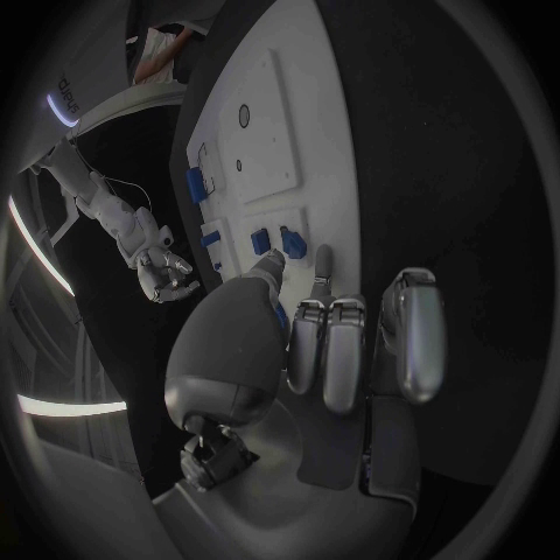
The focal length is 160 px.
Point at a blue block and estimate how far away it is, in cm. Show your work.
Position in the image: (195, 181)
Opposite edges: (191, 168), (200, 201)
Apparent span = √((200 - 191)² + (201 - 168)²) = 34 px
Actual span ≈ 6.0 cm
Depth = focal length · actual span / apparent span = 160 · 6.0 / 34 = 28.2 cm
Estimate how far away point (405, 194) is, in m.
0.084
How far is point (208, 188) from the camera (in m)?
0.240
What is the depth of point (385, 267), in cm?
11.5
